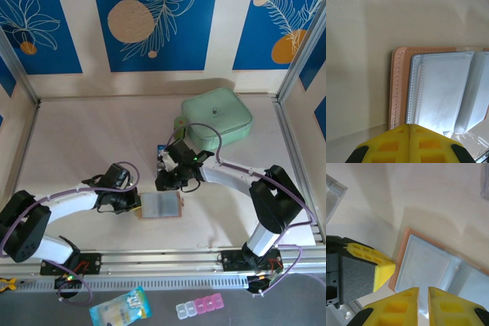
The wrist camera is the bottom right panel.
What distance along the pointing axis separates the jaws from the holder at x=426, y=266, in millimetres? Format: JSON
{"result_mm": 63}
distance left right from fingers to the holder at x=426, y=266, in millimetres? Format: JSON Count right as positive.
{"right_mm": 3}
